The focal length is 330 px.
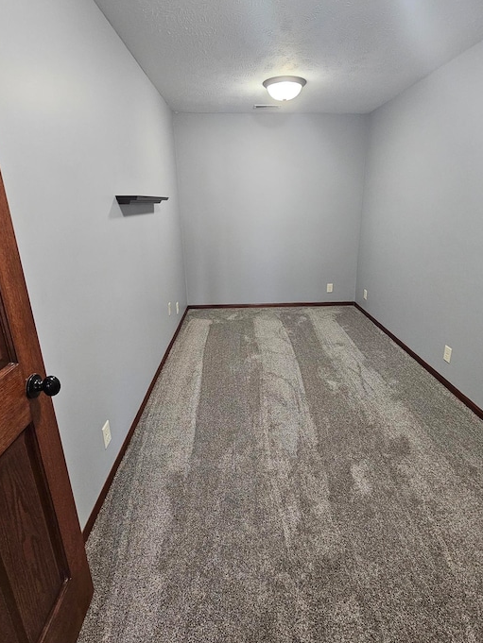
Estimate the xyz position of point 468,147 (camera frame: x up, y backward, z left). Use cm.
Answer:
(120, -211, -156)

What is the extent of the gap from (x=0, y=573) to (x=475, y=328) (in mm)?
2602

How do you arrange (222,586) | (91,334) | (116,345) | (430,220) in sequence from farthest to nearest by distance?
(430,220) > (116,345) > (91,334) > (222,586)

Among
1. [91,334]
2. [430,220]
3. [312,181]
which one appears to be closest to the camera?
[91,334]

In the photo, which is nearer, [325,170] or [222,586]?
[222,586]

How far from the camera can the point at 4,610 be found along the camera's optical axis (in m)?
0.87

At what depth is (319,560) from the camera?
4.64ft

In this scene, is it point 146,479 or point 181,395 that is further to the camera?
point 181,395

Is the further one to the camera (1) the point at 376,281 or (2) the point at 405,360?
(1) the point at 376,281

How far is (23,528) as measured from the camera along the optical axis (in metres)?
0.95

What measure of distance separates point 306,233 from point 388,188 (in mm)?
1153

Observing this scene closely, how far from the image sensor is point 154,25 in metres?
1.83

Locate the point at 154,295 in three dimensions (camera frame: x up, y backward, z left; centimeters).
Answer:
(24, -285, 72)

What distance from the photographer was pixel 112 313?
6.27ft

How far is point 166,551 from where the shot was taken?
1.49 m

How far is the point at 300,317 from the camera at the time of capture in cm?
409

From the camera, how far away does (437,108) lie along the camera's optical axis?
95.2 inches

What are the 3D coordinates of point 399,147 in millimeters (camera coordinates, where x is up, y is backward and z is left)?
(1708, -3060, -1550)

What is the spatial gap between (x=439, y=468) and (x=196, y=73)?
3.19m

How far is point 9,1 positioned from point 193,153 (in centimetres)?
300

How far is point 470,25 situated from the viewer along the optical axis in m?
1.74

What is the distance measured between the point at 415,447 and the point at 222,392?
4.49 feet

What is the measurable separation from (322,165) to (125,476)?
12.4ft
